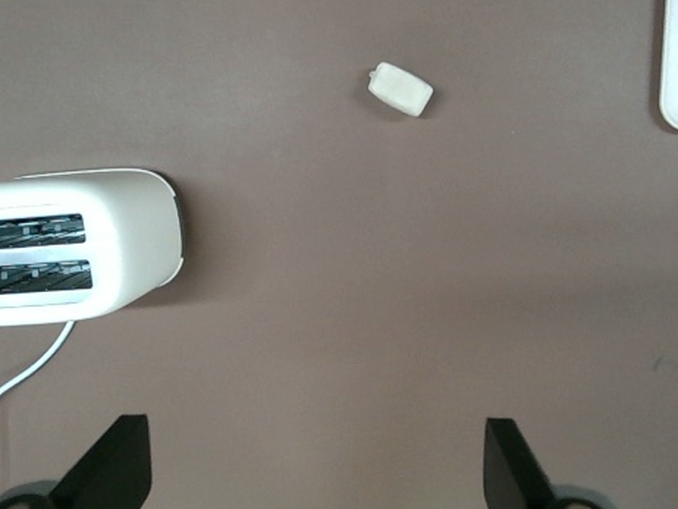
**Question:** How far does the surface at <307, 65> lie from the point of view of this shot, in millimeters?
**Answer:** 616 millimeters

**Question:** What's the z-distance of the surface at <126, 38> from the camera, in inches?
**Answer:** 24.6 inches

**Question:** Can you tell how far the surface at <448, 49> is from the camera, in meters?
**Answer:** 0.603 meters

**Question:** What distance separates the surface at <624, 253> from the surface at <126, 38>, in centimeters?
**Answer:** 60.4 centimeters

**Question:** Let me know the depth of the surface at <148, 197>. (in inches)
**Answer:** 23.1 inches

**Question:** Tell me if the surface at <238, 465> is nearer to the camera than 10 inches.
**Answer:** no

